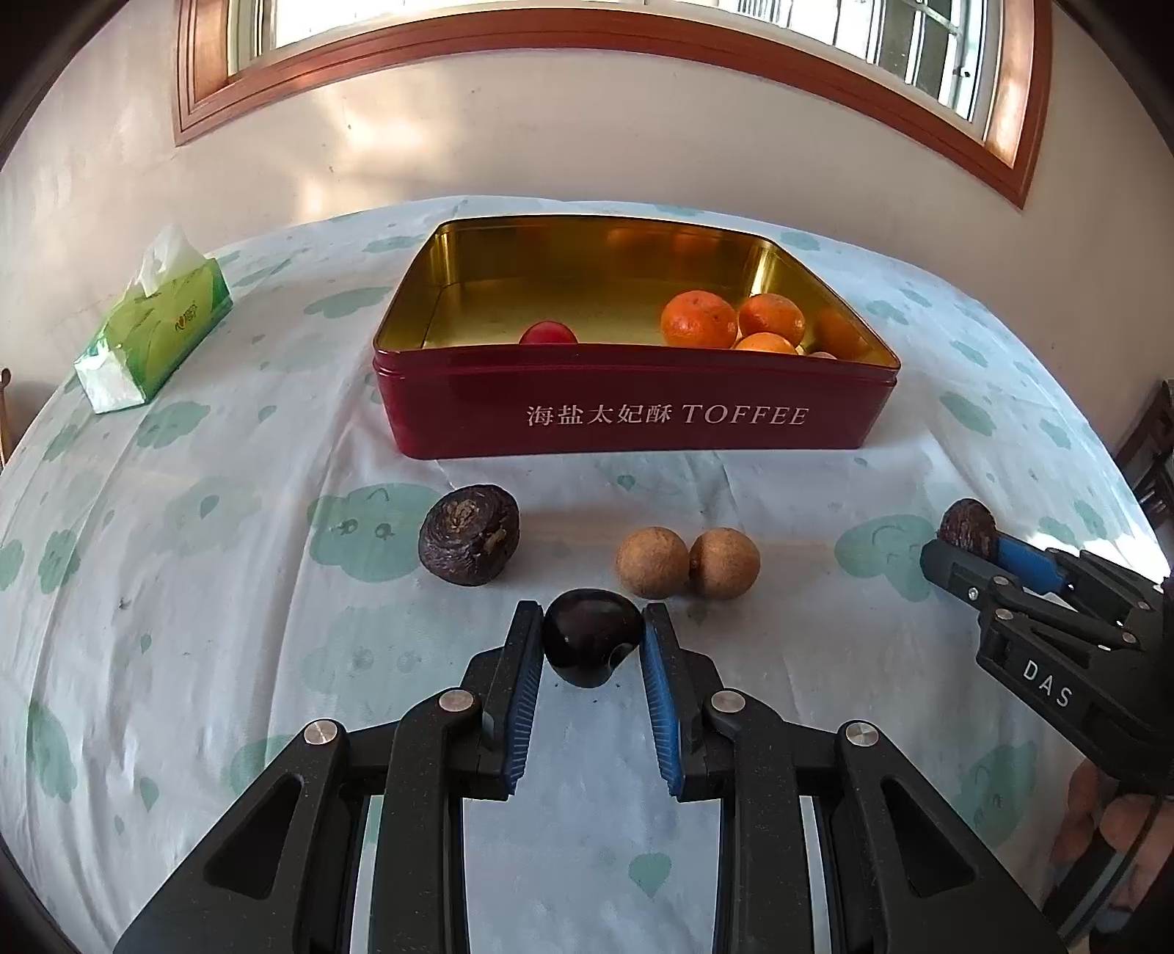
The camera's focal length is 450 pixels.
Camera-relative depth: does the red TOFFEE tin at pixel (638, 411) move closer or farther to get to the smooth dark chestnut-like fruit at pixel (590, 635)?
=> Closer.
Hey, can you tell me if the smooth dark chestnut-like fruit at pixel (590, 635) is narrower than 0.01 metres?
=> No.
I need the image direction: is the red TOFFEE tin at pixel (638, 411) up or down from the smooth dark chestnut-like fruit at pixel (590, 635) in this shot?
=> Up.
